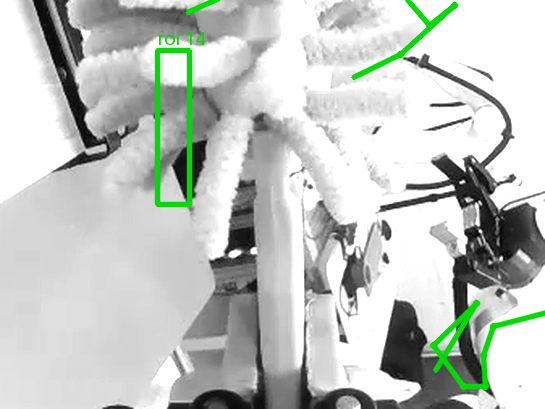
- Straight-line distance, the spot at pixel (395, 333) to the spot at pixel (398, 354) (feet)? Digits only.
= 0.4
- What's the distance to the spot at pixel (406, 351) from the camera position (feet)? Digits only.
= 9.7
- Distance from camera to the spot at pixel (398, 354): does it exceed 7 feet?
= Yes.
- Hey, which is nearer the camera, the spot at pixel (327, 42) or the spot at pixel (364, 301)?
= spot at pixel (327, 42)
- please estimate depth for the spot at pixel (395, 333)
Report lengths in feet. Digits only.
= 9.7
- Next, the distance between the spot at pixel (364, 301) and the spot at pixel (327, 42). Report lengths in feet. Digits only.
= 7.2
